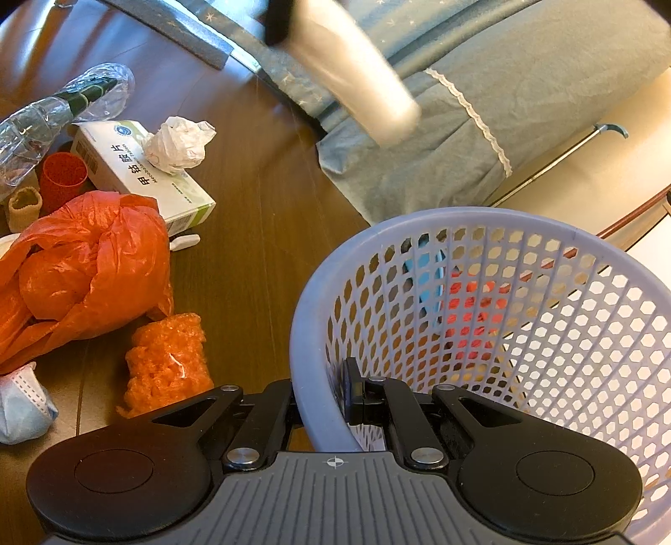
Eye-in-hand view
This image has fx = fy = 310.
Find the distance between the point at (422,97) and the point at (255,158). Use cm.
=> 44.3 cm
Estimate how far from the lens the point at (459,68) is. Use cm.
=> 58.1 cm
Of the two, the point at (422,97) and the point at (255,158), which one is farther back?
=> the point at (422,97)
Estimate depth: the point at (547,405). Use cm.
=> 21.2 cm
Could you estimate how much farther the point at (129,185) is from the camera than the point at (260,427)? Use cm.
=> 11.4 cm
